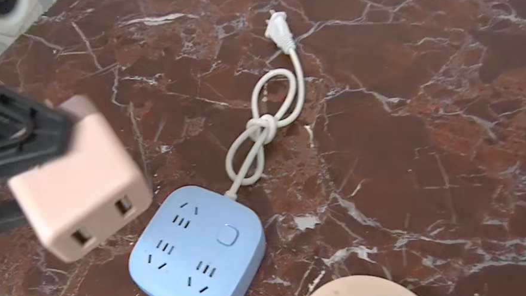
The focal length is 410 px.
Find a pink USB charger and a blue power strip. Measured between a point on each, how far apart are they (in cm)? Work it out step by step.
Pink USB charger: pixel (82, 195), depth ≈ 13.9 cm
Blue power strip: pixel (197, 254), depth ≈ 33.1 cm
Gap in the image plane ≈ 6.1 cm
Depth gap = 33.1 − 13.9 = 19.2 cm
Straight-line distance = √(gap in the image plane² + depth gap²) = √(6.1² + 19.2²) = 20.1 cm
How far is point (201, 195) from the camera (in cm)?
36.1
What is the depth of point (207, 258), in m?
0.327
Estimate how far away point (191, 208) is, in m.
0.356
